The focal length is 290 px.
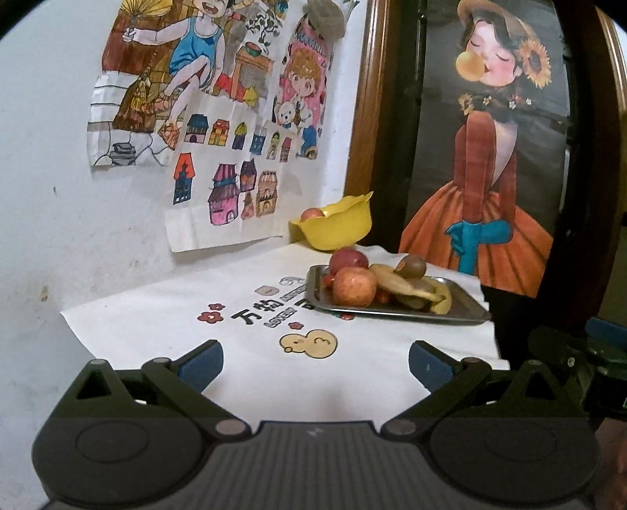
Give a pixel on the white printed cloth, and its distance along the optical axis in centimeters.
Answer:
(243,314), 36.5 centimeters

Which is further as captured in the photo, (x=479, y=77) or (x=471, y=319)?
(x=479, y=77)

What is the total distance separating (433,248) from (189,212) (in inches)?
34.26

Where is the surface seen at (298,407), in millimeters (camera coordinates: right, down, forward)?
(-15, 113, 225)

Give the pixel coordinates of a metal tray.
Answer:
(459, 314)

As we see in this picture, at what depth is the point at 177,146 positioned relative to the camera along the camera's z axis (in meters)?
0.374

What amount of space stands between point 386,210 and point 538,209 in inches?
23.69

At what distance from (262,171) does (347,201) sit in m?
0.305

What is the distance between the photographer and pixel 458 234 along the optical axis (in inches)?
38.20

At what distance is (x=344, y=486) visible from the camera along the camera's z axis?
4.1 cm

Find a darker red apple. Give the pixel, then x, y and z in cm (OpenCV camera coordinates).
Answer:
(348, 260), at (5.4, -1.9, 48.5)

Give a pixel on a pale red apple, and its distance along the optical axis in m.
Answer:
(355,291), 0.409 m

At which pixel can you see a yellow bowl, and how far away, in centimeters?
(339, 230), 67.5 centimeters

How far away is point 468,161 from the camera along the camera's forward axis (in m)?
0.889

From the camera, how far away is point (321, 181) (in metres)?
0.875

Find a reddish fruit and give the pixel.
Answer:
[312, 214]

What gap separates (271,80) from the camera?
515 mm

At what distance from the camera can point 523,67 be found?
0.686 metres

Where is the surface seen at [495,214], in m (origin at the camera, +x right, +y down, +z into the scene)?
(0.654, -0.206, 0.895)

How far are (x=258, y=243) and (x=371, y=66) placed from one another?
0.666 m

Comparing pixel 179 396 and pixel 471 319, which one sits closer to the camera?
pixel 179 396

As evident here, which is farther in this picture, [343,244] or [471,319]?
[343,244]

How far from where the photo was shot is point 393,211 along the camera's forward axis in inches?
41.17
